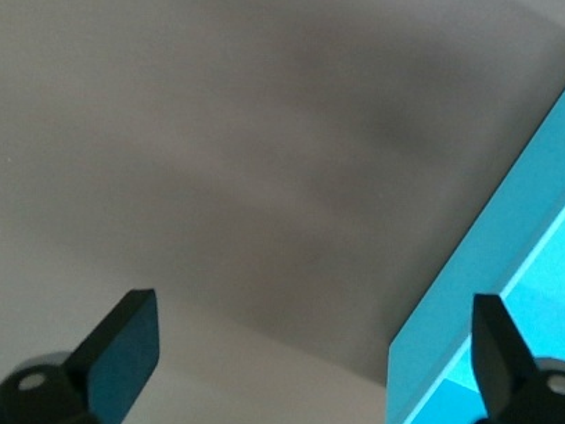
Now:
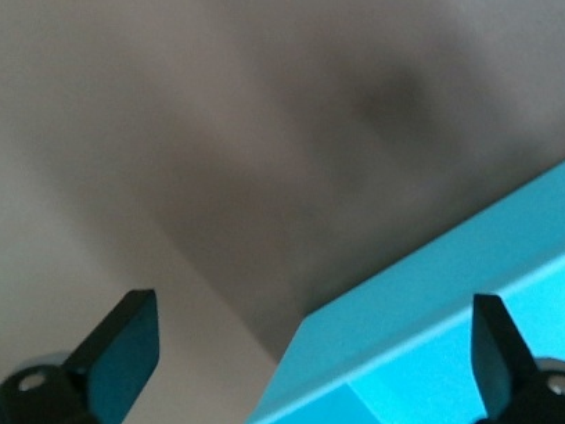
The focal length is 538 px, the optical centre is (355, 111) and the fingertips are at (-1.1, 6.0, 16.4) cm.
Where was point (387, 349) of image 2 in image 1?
[462, 342]
